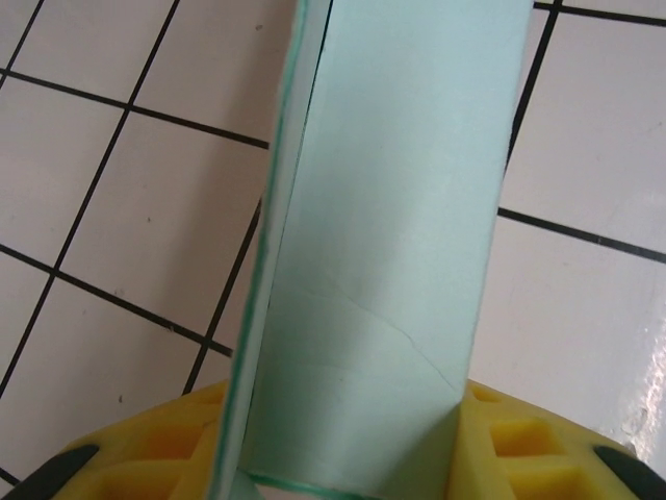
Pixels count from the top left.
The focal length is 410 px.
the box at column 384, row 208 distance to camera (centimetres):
8
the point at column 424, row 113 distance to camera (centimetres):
8
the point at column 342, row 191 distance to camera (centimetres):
8
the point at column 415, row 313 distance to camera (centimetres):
8
